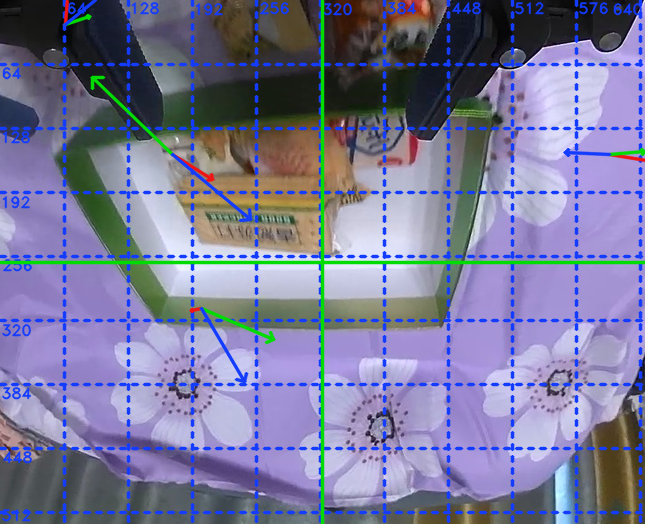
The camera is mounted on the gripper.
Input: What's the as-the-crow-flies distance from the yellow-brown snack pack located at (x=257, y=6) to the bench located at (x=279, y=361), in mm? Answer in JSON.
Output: {"value_mm": 468}
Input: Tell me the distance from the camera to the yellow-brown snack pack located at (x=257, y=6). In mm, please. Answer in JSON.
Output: {"value_mm": 155}
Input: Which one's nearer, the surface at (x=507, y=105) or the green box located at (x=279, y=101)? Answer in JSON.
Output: {"value": "green box located at (x=279, y=101)"}
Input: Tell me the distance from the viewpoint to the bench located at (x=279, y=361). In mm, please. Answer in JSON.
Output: {"value_mm": 534}
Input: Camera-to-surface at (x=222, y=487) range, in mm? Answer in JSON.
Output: {"value_mm": 444}
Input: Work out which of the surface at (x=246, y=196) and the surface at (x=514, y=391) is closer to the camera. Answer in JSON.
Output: {"value": "surface at (x=246, y=196)"}
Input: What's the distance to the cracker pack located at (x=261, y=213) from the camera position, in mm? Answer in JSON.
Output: {"value_mm": 231}
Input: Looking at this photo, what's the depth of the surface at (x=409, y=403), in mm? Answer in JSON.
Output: {"value_mm": 509}
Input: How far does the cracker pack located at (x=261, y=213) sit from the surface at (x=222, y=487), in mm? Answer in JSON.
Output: {"value_mm": 417}
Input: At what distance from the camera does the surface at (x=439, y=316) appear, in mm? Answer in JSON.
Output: {"value_mm": 318}
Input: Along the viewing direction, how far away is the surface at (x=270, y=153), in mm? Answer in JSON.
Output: {"value_mm": 217}
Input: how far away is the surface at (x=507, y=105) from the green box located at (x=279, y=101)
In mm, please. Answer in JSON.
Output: {"value_mm": 159}
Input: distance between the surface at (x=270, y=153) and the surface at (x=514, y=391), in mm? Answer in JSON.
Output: {"value_mm": 511}
